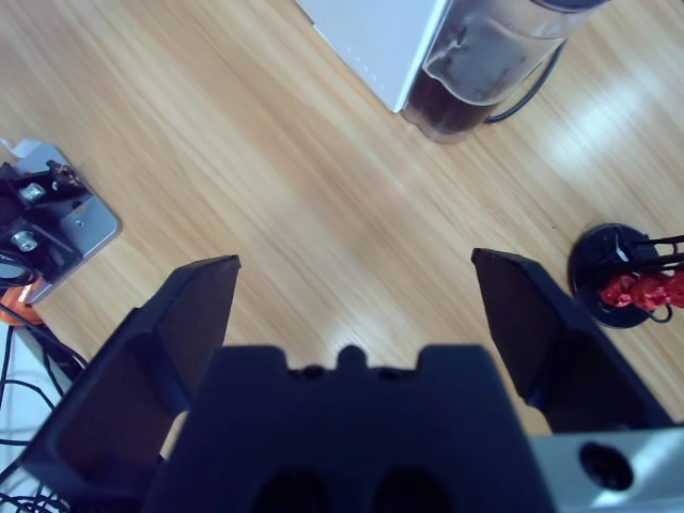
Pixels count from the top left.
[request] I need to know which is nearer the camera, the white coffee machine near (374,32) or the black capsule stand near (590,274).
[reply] white coffee machine
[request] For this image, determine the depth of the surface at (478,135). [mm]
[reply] 340
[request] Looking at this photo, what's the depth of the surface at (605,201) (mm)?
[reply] 347
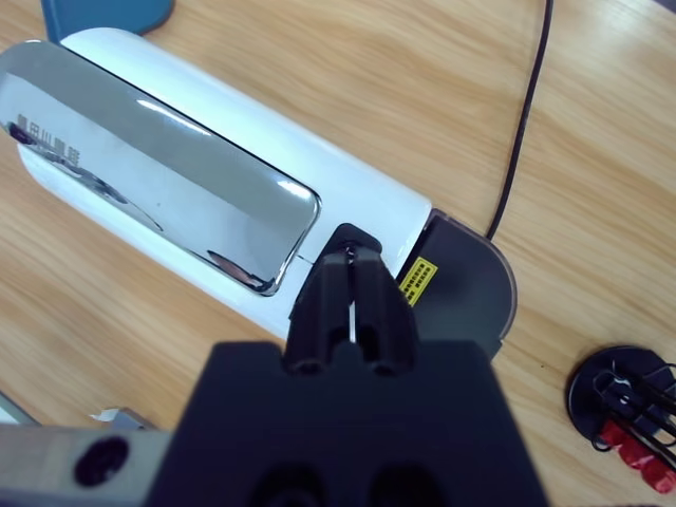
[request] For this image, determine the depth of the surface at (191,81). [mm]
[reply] 144
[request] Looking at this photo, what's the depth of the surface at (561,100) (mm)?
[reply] 313
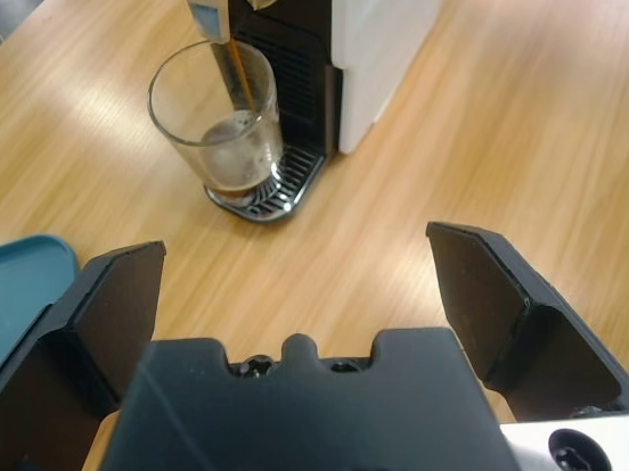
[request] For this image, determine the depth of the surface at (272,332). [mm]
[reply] 247
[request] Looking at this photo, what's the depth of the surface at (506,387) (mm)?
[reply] 84
